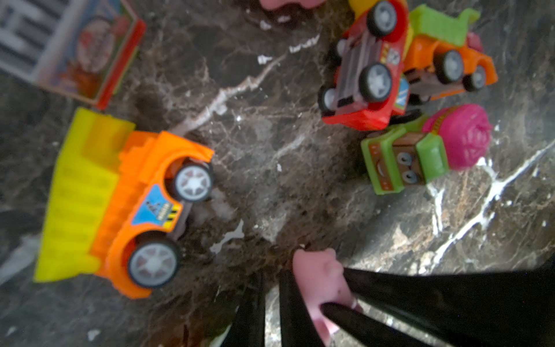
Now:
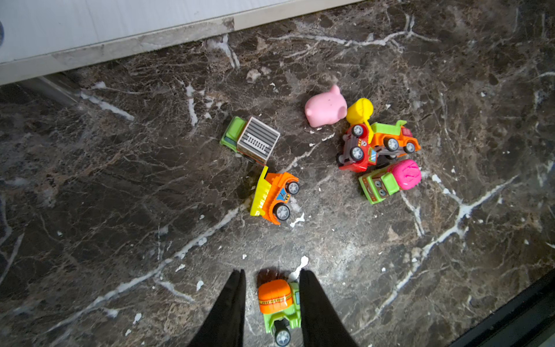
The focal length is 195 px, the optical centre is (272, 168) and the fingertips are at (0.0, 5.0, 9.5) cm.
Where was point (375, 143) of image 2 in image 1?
[413, 62]
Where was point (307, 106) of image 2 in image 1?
out of view
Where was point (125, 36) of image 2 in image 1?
out of view
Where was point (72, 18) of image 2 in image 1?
out of view
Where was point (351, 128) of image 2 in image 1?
[363, 17]
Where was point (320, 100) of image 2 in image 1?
out of view
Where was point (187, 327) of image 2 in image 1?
out of view
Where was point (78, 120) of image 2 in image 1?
out of view
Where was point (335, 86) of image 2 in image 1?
out of view
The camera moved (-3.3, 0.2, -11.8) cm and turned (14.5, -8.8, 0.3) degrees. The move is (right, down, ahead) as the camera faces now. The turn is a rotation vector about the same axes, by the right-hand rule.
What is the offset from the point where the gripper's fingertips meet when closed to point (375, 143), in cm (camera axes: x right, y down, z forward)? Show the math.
Same point in image 1: (413, 62)
Lens distortion: small
Corrected for the turn = (413, 62) rotated by (-14.5, 8.8, -0.3) degrees = (445, 110)
Disparity in x = 445 - 375 = 70 px
Pixels from centre = 445 - 272 = 173 px
Depth = (focal length * move right - pixels from centre * move ahead) / disparity = (195 * (-3.3) - 173 * (-11.8)) / 70 = (-643.5 - (-2041.4)) / 70 = 1397.9 / 70 = 20.0 cm
Right of the camera ≈ 10.6 cm
Down from the camera ≈ -2.4 cm
From the fingertips = (right, down, depth) - fingertips = (10.6, -2.4, 20.0) - (0.0, 5.0, 9.5) = (10.6, -7.4, 10.5) cm
If I closed now, would that point be between the fingertips? no
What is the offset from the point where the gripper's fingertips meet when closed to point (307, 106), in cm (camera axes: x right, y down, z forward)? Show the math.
Same point in image 1: out of view, so can't triangulate
Depth by eye ≈ 19.3 cm
Right of the camera ≈ 3.5 cm
Down from the camera ≈ -5.7 cm
From the fingertips = (right, down, depth) - fingertips = (3.5, -5.7, 19.3) - (0.0, 5.0, 9.5) = (3.5, -10.7, 9.8) cm
If I closed now, would that point be between the fingertips? no
